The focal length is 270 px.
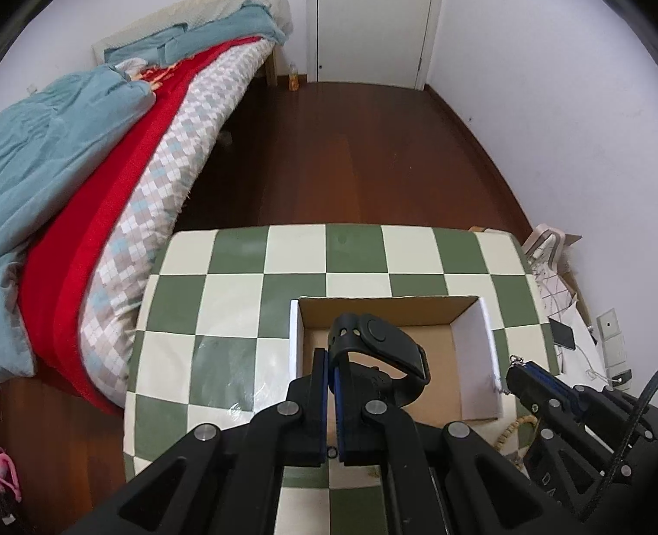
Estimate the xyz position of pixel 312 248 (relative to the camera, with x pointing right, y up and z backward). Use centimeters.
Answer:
(-2.1, 2.5, -33.9)

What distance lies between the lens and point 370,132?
130.6 cm

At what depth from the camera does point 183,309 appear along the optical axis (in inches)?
11.38

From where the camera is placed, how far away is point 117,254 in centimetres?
30.9

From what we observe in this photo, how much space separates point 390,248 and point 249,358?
21.9 cm

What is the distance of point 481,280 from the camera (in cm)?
32.2

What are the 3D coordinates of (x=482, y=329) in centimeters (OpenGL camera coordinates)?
(14.7, -5.7, -22.0)

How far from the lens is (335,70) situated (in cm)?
165.7

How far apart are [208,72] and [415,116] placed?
127.2cm

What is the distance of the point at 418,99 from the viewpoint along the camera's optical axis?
1650 mm

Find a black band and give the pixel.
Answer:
(378, 349)

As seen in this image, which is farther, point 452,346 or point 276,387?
point 452,346

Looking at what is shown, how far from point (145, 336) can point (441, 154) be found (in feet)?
4.77

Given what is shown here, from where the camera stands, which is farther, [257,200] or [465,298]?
[257,200]

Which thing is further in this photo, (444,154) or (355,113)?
(355,113)

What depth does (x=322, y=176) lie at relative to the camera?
3.551ft

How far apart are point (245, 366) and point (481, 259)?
340 mm

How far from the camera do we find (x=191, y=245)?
339mm
